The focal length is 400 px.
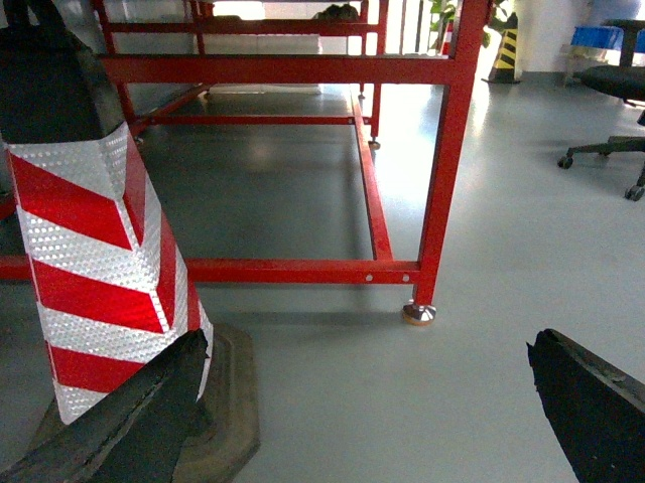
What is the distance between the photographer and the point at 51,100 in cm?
42.6

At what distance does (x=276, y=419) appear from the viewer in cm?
72.0

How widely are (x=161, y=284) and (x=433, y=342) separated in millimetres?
586

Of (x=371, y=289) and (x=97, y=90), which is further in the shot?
(x=371, y=289)

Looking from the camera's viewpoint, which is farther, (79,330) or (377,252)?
(377,252)

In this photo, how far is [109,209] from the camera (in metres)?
0.48

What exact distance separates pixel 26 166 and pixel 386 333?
0.71 m

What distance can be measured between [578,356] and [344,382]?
742mm

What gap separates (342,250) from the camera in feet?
3.94

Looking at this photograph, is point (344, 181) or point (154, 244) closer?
point (154, 244)

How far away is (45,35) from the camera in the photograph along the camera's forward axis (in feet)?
1.35

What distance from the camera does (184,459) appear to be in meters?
0.63

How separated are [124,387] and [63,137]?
18.43 inches

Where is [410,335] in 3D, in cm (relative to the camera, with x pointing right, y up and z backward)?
(17.9, -19.2, -90.6)

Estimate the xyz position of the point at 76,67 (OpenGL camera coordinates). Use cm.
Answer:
(-26.7, 19.2, -42.4)

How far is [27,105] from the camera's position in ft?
1.39

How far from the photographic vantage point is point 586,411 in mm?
83
